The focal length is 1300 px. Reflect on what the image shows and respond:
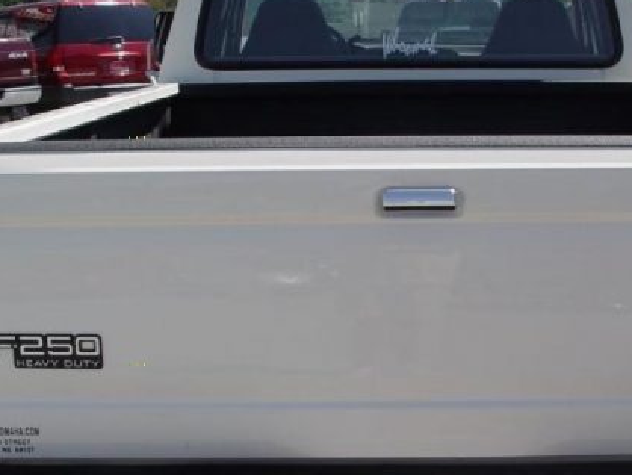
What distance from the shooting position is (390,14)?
5498mm

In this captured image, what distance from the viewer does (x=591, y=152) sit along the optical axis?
2.79m

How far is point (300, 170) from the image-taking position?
9.12 feet

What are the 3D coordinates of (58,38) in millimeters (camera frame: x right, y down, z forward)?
(-3708, -2869, 19294)

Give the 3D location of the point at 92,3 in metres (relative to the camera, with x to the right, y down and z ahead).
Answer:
(-3.28, -3.45, 19.72)

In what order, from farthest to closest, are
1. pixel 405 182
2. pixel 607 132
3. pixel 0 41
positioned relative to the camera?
pixel 0 41 → pixel 607 132 → pixel 405 182

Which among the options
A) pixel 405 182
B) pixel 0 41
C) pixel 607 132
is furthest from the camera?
pixel 0 41

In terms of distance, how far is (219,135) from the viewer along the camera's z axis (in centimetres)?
527

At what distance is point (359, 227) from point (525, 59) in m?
2.66

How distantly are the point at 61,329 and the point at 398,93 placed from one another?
2647mm

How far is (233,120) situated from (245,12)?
520 mm

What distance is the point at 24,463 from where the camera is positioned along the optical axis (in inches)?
117

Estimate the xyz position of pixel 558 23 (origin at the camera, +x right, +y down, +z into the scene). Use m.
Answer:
(1.00, -0.88, 5.33)

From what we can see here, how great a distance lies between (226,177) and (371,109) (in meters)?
2.55

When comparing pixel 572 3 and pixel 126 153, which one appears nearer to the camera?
pixel 126 153

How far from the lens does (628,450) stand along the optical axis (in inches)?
113

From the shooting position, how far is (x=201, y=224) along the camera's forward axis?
2799mm

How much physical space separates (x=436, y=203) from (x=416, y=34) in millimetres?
2832

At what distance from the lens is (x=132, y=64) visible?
64.4 feet

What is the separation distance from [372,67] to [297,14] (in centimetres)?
39

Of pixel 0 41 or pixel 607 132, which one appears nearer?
pixel 607 132

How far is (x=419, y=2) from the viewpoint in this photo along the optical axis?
5.51 m

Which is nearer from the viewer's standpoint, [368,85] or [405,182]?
[405,182]
